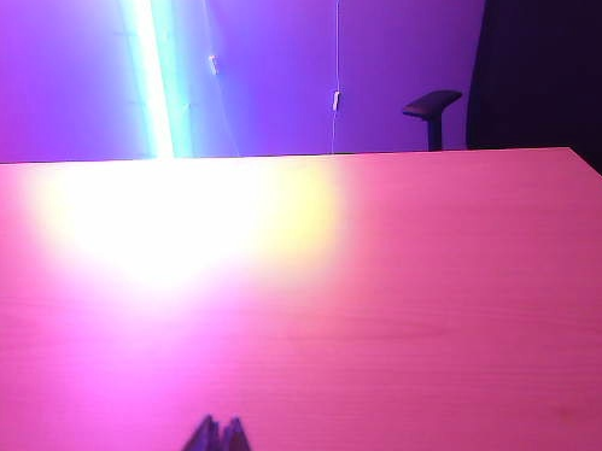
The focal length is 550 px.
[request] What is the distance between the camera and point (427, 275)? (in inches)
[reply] 17.8 inches.
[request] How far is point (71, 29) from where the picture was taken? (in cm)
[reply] 179.1 centimetres.
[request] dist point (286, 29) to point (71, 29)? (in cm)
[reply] 71.2 centimetres.
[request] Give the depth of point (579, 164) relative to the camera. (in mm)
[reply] 654 millimetres.
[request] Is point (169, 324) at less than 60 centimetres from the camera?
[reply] Yep.
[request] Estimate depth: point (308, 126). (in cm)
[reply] 188.5 centimetres.
